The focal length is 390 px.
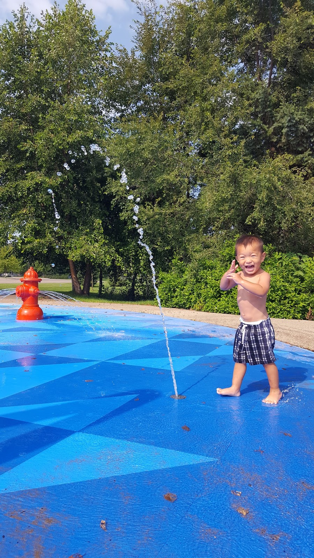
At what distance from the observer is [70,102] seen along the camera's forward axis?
47.2 ft

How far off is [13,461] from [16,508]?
53 cm

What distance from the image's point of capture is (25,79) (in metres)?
14.6

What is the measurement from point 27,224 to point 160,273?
531 cm

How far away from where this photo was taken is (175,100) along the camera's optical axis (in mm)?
17922

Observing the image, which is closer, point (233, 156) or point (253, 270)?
point (253, 270)

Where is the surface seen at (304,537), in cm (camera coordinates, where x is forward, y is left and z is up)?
(175, -66, -116)

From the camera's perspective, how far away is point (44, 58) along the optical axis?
1537 cm

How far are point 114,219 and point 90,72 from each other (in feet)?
19.3

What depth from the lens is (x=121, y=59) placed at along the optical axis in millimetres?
18453

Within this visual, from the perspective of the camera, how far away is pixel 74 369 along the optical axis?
466cm

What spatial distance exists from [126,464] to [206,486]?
0.51m

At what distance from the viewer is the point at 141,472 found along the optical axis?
230 centimetres

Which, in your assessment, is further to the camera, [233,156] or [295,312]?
[233,156]

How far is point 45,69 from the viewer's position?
49.6ft

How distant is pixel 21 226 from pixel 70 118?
4244mm

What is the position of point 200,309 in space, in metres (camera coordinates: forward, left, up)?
(11.51, -1.28, -0.90)

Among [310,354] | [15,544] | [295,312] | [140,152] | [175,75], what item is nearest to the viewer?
[15,544]

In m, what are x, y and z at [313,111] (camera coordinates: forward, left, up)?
(14.08, -5.65, 6.08)

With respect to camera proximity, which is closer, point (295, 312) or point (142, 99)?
point (295, 312)

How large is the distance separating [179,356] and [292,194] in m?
7.81

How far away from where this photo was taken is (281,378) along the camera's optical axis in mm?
4504

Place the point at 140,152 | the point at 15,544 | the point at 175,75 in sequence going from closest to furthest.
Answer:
the point at 15,544 < the point at 140,152 < the point at 175,75
